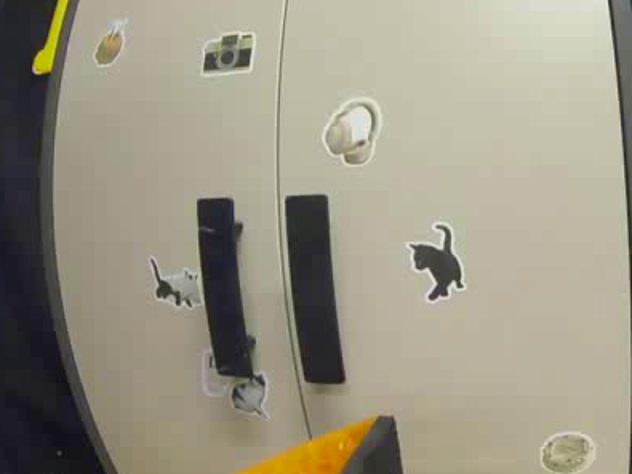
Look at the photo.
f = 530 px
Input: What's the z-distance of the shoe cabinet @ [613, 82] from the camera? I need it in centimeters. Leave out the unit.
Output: 27.8
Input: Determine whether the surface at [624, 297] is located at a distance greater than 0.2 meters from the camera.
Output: yes
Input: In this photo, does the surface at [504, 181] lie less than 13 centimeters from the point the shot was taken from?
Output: no
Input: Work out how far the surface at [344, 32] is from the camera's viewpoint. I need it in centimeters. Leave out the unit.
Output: 35.1
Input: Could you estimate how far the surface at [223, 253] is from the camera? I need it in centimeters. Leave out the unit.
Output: 37.3
